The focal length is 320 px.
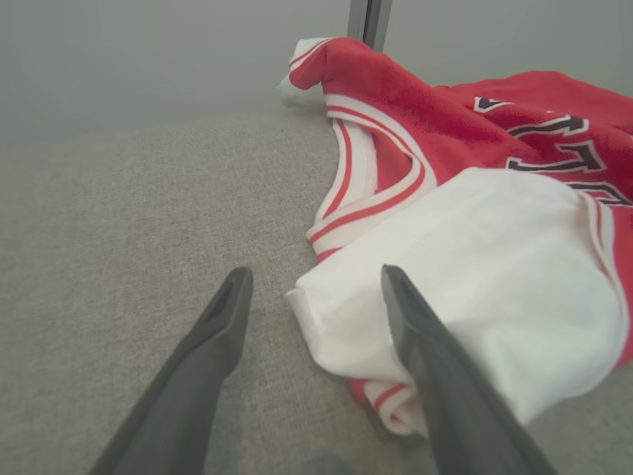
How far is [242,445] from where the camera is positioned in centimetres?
9.3

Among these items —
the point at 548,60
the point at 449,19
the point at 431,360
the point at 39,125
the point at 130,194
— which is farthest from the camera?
the point at 548,60

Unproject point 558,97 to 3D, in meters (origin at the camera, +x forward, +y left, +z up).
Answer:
(0.230, -0.178, 0.103)

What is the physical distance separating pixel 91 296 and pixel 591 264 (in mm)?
186

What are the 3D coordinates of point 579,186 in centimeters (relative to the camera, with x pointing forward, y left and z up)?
(16.7, -13.9, 2.7)

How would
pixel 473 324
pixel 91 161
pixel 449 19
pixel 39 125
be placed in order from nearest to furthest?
pixel 473 324
pixel 91 161
pixel 39 125
pixel 449 19

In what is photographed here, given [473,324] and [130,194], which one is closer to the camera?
[473,324]

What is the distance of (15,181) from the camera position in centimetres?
17.6

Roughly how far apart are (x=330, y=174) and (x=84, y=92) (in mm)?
410

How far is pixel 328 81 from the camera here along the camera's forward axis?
0.737 ft

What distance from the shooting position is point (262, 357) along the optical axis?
0.109 meters

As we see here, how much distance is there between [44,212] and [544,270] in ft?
0.720

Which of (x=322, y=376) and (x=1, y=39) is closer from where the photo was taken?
(x=322, y=376)

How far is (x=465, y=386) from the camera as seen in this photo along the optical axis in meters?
0.063

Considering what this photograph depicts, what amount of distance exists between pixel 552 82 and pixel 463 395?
0.277 m

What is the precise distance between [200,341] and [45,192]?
0.159m

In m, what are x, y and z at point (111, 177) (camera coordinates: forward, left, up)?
(0.180, 0.113, 0.033)

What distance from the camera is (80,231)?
0.148m

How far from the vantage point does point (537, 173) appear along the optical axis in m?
0.174

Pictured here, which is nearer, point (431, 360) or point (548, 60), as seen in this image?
point (431, 360)

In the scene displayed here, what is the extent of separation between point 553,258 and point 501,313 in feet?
0.113

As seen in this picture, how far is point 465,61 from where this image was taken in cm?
57.4

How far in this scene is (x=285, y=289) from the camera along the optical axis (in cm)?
12.7
